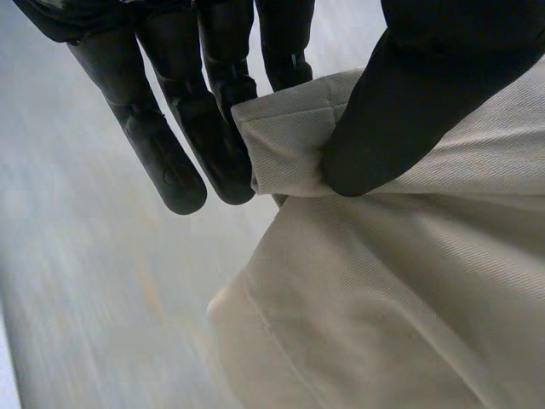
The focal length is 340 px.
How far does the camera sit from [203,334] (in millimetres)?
502

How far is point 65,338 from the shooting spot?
20.93 inches

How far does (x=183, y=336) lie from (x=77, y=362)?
0.174m

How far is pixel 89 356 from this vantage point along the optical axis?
0.515m

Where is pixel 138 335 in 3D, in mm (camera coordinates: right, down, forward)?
(-209, 198, 514)

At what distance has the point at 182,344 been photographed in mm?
500

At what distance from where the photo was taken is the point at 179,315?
515 mm

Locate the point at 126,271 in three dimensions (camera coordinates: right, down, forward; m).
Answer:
(-0.242, 0.106, 0.549)

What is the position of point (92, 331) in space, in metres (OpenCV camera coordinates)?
(-0.288, 0.198, 0.527)

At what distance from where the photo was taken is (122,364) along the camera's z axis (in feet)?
1.650

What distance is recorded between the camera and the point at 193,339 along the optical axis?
0.501 meters

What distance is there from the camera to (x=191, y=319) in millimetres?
511

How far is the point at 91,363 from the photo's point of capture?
0.511 meters
